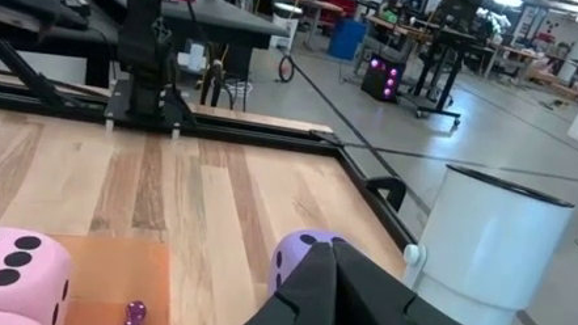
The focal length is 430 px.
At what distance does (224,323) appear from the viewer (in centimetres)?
39.5

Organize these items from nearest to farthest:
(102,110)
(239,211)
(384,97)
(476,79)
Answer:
1. (239,211)
2. (102,110)
3. (384,97)
4. (476,79)

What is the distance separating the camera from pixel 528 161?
14.239ft

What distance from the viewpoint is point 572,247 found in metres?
2.83

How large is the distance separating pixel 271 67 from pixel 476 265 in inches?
195.01

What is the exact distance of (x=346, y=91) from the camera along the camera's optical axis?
16.757 feet

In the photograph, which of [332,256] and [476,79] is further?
[476,79]

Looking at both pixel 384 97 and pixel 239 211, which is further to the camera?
pixel 384 97

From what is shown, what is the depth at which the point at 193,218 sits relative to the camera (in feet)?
1.77

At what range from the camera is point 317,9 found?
5458mm

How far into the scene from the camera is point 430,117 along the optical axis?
4931 mm

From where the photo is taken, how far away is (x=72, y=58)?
100.0cm

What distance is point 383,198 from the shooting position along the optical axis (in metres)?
0.71

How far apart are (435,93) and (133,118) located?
5076 mm

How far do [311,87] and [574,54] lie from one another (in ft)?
11.36

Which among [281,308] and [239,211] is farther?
[239,211]

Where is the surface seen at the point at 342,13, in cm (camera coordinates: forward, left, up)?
(541.2, -67.3, 185.1)

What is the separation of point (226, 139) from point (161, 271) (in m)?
0.44

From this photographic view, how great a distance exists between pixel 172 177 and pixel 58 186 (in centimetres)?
14.9

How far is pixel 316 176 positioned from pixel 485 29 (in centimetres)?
453.8

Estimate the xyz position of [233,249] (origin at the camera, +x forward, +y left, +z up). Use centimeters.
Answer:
(50.2, 6.5, -10.4)

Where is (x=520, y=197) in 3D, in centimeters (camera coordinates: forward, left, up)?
(32.8, -18.1, -2.7)

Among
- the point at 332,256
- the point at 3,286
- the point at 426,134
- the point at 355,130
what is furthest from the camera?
the point at 426,134
